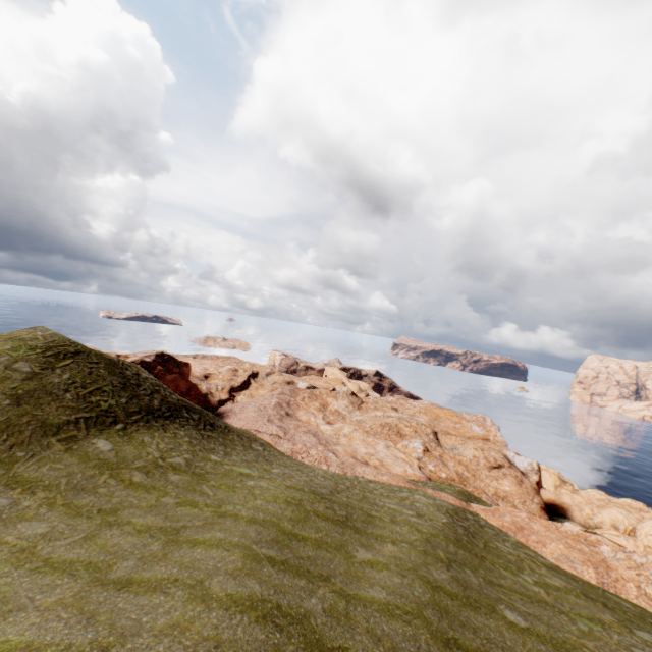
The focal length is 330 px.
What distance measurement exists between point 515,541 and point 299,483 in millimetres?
15765

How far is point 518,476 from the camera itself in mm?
38844

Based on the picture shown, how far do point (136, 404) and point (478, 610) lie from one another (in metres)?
22.4

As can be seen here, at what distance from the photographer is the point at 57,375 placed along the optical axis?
20719 mm

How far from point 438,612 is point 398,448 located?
30.6m

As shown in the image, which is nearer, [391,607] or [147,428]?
[391,607]

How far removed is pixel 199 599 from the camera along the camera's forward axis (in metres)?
7.88

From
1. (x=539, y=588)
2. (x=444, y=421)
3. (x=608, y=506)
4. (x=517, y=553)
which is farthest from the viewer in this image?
(x=444, y=421)

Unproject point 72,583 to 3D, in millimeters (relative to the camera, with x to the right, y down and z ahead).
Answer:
(-6613, 6719, 8516)

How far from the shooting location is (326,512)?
1720 cm

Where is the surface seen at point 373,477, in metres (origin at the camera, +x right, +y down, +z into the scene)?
(4.41, 14.10, 30.38)

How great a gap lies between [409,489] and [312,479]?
30.4ft

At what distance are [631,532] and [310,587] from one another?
37.8 m

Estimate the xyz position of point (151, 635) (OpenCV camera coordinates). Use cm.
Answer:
(-342, 605, 638)

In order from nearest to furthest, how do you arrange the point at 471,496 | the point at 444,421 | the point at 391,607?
the point at 391,607
the point at 471,496
the point at 444,421

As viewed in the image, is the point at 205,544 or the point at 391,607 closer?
the point at 391,607

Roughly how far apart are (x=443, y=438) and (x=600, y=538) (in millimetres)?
23181

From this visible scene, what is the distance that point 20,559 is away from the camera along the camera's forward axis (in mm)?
9625

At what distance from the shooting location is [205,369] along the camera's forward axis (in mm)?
67938

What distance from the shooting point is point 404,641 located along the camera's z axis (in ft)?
28.3

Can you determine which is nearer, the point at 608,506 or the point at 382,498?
the point at 382,498

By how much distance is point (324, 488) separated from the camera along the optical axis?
73.5 ft

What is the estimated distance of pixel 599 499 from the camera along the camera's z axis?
44.2m
